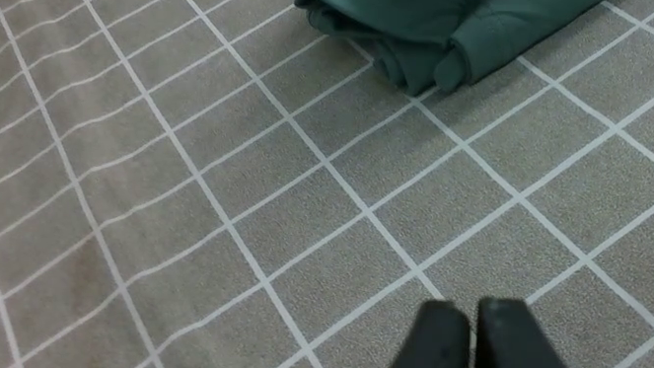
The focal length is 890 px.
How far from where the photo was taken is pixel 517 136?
14.21 inches

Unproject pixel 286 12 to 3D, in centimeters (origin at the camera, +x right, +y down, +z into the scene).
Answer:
(-2.2, -9.3, 48.5)

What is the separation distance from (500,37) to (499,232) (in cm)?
9.4

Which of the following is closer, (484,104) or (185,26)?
(484,104)

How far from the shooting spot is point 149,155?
0.442m

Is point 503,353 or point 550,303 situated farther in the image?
point 550,303

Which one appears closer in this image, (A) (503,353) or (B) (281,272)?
(A) (503,353)

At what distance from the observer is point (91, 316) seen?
15.08 inches

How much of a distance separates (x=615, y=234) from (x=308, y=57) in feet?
0.648

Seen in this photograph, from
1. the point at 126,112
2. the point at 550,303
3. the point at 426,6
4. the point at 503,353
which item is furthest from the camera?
the point at 126,112

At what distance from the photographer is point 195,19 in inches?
20.12

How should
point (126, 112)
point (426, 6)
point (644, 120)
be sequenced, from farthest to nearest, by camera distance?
point (126, 112) > point (426, 6) > point (644, 120)

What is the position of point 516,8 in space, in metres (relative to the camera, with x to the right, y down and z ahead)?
(0.082, -0.077, 0.380)

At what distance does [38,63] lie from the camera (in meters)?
0.535

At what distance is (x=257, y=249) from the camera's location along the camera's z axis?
0.375 metres

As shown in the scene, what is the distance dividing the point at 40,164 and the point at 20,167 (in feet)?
0.043

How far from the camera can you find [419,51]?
1.267ft

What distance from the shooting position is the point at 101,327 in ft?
1.238

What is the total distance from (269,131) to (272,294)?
95mm

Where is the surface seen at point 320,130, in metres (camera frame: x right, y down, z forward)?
(-0.003, -0.024, 0.409)

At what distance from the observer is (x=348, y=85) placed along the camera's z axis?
42.3cm

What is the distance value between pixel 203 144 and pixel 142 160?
0.102 ft

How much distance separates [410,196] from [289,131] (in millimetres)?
82
